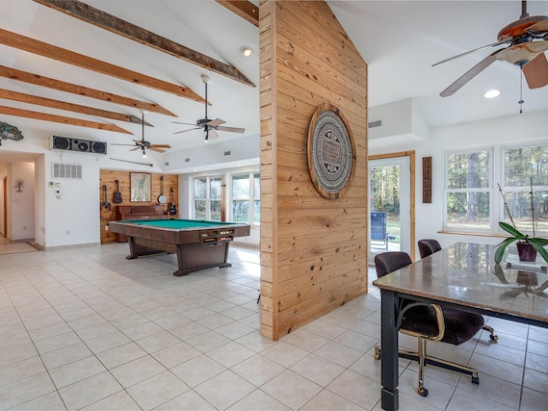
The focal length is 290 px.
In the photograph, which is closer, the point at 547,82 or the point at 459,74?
the point at 547,82

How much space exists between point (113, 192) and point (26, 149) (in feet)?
7.85

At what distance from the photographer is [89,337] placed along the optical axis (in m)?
2.59

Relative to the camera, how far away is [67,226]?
743 centimetres

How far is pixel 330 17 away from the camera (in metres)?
3.32

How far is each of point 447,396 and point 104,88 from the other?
664cm

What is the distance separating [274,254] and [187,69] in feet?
11.8

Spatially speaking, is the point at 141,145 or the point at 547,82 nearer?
the point at 547,82

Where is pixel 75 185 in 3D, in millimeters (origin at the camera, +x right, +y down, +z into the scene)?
(-5376, -546, 7558)

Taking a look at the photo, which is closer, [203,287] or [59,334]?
[59,334]

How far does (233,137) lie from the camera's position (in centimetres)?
703

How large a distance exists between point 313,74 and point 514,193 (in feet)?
12.3

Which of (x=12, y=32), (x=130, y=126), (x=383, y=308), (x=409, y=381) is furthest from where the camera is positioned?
(x=130, y=126)

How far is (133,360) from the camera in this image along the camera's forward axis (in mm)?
2220

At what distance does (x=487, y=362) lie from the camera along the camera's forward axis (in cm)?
226

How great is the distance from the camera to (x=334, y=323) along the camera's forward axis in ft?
9.72

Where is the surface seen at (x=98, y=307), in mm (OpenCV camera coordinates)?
(-2089, 1216, 3334)

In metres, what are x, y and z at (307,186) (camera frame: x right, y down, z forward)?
(0.34, -0.20, 2.93)

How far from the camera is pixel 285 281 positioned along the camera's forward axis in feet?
8.71

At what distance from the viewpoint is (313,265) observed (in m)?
3.01

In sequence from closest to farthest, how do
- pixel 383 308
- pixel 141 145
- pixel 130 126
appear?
pixel 383 308, pixel 141 145, pixel 130 126

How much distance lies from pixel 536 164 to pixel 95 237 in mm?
9727

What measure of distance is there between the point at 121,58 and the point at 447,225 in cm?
595
